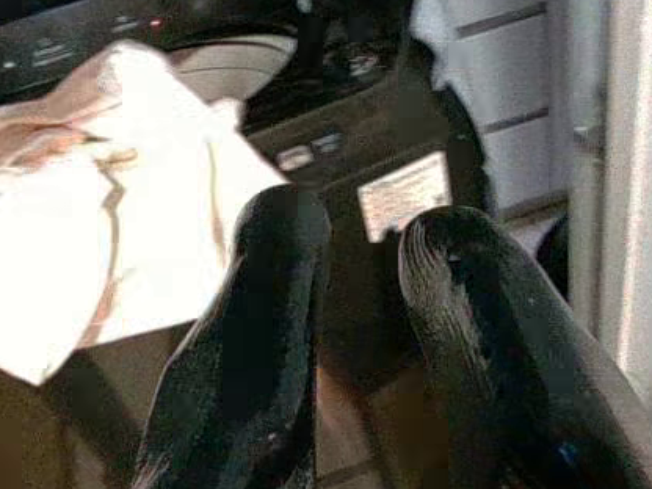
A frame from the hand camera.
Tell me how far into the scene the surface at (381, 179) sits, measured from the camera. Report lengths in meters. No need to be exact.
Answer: Roughly 0.42 m
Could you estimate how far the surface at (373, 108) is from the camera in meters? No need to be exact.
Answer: Roughly 0.40 m
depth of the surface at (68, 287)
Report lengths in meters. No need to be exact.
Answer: Roughly 0.35 m
